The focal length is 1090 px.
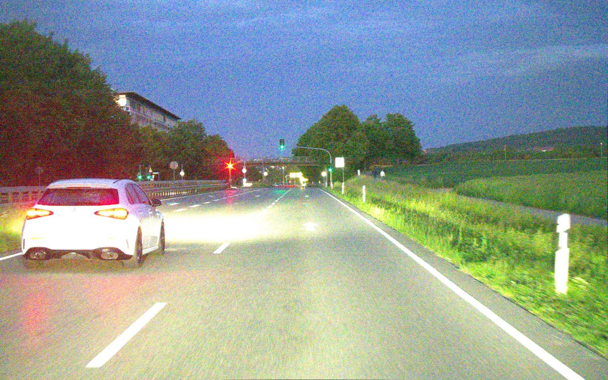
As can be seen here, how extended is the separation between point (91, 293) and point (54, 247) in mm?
2137

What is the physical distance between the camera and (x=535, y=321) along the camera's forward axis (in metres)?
11.1

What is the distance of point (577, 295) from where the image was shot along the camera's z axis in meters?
13.6

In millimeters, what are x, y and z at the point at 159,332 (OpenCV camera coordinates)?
(-1354, 1381, 10298)

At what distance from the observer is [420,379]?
796 centimetres

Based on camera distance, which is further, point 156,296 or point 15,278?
point 15,278

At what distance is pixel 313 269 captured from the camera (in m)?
16.9

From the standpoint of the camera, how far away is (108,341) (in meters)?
9.76

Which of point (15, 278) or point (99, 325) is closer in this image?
point (99, 325)

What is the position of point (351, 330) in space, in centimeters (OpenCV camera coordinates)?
(47, 138, 1044)

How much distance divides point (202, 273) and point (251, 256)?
353cm

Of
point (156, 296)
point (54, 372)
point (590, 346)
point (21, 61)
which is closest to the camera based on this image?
point (54, 372)

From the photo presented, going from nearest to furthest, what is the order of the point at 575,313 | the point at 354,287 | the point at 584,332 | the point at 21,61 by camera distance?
the point at 584,332 → the point at 575,313 → the point at 354,287 → the point at 21,61

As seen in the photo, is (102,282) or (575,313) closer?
(575,313)

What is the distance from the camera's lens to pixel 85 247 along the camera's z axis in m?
15.3

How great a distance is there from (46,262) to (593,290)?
24.6ft

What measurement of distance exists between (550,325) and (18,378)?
5440 millimetres

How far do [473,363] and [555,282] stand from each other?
6605mm

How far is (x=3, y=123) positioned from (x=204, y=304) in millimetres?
63089

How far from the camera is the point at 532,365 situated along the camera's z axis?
8.65 meters

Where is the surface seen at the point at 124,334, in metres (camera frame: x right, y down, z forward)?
(-1.64, 1.35, 9.99)

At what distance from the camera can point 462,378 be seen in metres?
8.02

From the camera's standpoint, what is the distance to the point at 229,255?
19491 mm
